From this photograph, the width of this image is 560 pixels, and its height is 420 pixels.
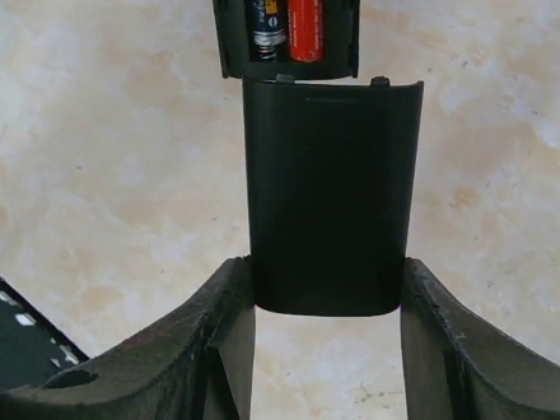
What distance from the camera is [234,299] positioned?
114 millimetres

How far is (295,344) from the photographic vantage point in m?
0.311

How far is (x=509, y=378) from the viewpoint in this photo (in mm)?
71

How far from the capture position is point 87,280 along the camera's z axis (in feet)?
1.075

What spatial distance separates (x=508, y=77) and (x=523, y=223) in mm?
81

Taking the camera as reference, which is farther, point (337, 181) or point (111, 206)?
point (111, 206)

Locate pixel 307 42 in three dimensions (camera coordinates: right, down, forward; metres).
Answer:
(0.007, -0.041, 0.132)

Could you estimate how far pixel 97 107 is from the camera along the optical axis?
323 mm

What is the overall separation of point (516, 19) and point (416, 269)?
22.0 centimetres

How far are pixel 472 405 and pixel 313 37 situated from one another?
96 mm

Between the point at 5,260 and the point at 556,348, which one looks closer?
the point at 556,348

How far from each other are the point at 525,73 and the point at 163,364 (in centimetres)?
27.3

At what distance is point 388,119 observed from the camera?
0.118 metres

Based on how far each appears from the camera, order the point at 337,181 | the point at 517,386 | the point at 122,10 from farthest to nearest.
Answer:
the point at 122,10
the point at 337,181
the point at 517,386

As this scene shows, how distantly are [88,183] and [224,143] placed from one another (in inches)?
3.21

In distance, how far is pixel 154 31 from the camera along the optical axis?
0.317 metres

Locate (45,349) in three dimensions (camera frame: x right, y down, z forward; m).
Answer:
(-0.132, 0.079, 0.331)

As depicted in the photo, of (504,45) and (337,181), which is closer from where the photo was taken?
(337,181)

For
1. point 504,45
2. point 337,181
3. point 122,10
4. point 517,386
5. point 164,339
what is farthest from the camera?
point 122,10

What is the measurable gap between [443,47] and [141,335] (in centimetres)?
25.2

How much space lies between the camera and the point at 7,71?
0.330 meters

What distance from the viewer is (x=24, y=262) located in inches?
13.11

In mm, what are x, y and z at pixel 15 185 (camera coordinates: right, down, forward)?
(-150, -15, 332)
